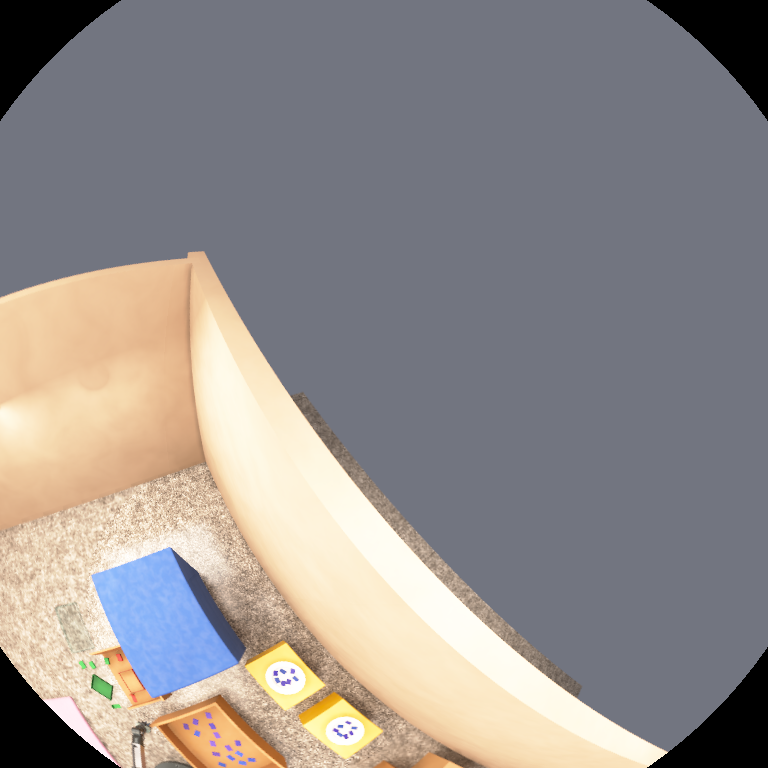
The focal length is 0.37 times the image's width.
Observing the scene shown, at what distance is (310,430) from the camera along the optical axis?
71.2 cm

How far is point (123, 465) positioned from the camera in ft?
4.867

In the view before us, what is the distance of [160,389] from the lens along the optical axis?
143.7 centimetres

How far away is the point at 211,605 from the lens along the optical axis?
1163mm

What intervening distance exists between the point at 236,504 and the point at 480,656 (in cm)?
164.5

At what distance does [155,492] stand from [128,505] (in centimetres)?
30.8

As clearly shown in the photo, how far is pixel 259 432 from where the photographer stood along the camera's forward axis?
751 millimetres

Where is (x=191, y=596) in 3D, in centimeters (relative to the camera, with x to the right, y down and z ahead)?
(-97.5, 107.7, 88.8)

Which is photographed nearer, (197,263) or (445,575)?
(197,263)

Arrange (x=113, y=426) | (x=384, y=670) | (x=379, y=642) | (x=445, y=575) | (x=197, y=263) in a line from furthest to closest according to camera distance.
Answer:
(x=445, y=575) → (x=113, y=426) → (x=197, y=263) → (x=384, y=670) → (x=379, y=642)

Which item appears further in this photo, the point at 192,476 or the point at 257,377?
the point at 192,476

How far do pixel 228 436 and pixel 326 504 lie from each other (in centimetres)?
76.4

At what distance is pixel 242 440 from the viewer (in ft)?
3.030

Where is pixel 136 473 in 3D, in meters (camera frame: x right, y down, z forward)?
(-2.096, 0.758, 1.634)

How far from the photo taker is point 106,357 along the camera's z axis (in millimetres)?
1012

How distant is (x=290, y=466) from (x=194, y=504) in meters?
2.067

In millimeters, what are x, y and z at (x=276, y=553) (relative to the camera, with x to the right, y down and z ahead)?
(-526, 829, 1130)

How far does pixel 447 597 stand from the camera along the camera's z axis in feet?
1.610

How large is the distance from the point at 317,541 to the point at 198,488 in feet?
6.768

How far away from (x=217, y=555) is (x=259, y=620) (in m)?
0.621

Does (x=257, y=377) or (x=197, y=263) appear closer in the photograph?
(x=257, y=377)

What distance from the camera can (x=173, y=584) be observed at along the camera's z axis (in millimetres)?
882

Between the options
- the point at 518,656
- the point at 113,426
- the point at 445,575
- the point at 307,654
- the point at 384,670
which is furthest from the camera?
the point at 445,575
